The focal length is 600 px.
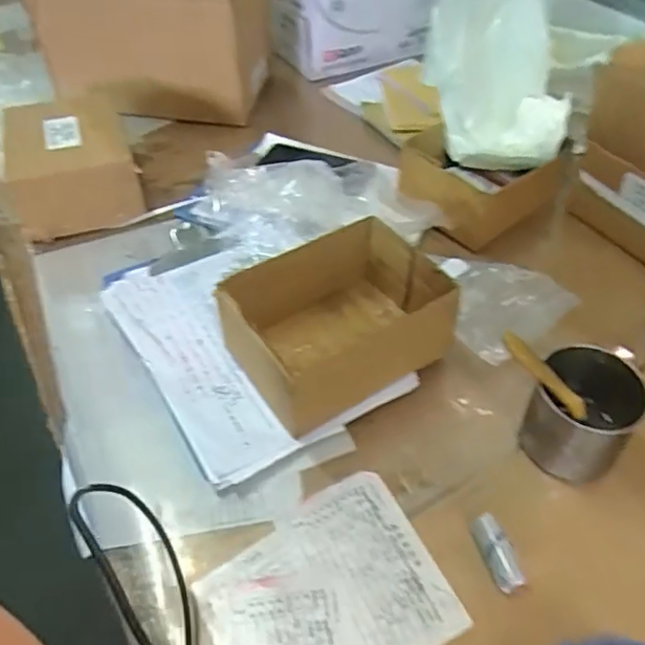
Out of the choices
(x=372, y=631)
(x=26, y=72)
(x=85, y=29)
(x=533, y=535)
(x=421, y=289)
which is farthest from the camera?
(x=26, y=72)

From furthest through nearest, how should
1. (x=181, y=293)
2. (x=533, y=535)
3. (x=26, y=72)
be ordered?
(x=26, y=72) → (x=181, y=293) → (x=533, y=535)

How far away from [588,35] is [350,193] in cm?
45.8

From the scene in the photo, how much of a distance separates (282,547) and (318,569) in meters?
0.04

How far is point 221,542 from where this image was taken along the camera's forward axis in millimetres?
505

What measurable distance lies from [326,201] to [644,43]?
441 mm

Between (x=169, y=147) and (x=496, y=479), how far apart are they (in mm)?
704

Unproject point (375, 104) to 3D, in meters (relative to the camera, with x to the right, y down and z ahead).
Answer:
(0.093, -0.384, 1.046)

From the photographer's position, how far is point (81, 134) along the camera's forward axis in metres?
0.79

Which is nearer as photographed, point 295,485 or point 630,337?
point 295,485

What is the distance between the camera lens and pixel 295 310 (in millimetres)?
666

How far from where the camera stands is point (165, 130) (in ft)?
3.23

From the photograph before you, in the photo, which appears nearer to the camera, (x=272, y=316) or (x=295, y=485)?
(x=295, y=485)

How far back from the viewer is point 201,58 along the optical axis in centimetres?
106.1

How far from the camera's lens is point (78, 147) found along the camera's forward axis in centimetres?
76.1

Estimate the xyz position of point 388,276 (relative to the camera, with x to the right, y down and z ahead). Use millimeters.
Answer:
(76, -52, 685)

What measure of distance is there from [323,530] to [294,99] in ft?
2.77

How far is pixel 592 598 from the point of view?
1.555 ft

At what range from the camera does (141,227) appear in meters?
0.81

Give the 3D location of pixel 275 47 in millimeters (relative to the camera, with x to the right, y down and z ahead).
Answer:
(-89, -529, 1150)

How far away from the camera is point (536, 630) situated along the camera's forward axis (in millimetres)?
461

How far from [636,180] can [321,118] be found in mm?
582

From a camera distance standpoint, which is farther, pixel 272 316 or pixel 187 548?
pixel 272 316
